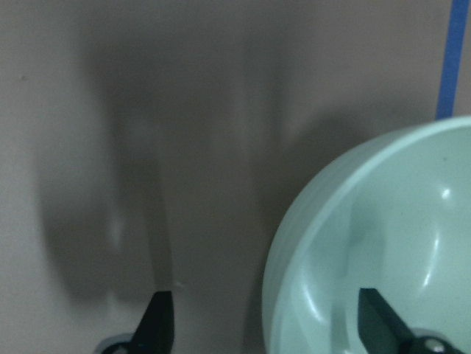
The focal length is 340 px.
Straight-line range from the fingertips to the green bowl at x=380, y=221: 6.7 centimeters.
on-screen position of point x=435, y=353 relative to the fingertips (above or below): Below.
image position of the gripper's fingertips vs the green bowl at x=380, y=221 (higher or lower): Lower.
